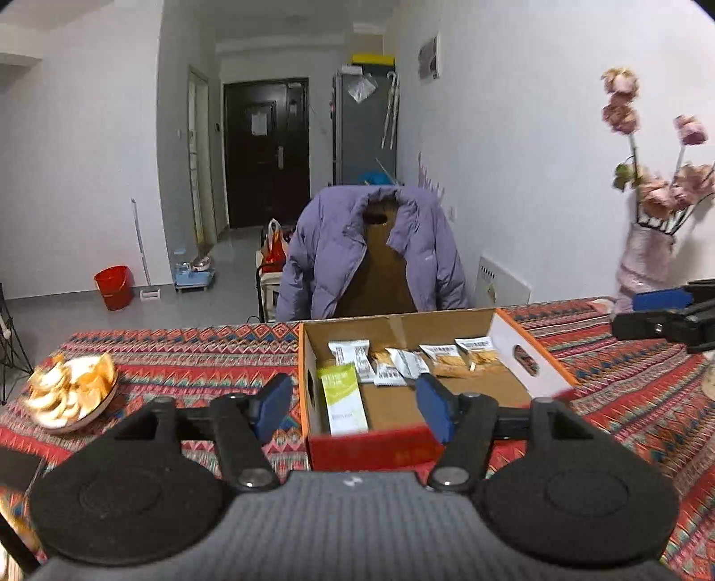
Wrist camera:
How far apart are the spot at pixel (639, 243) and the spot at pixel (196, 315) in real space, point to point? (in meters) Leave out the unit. 2.440
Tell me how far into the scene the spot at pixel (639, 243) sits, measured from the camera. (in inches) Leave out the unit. 19.8
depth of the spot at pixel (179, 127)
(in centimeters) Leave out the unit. 246.4
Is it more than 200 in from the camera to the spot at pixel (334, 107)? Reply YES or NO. NO.
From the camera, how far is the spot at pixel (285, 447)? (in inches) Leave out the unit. 13.9
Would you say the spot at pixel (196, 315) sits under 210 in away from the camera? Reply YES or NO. YES.
